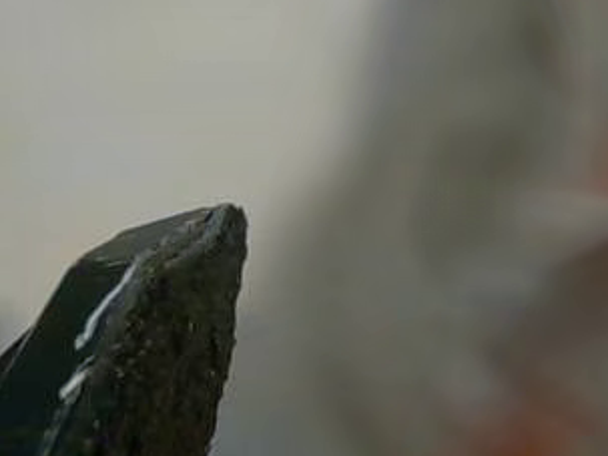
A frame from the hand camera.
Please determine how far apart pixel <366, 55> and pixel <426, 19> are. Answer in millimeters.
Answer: 22 millimeters
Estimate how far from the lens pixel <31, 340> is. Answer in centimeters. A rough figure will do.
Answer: 7 centimeters
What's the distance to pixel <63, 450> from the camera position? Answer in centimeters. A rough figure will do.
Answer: 7 centimeters
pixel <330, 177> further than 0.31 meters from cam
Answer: Nope
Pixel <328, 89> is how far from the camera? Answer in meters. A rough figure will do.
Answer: 0.20 meters
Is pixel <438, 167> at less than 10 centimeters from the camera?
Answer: Nope
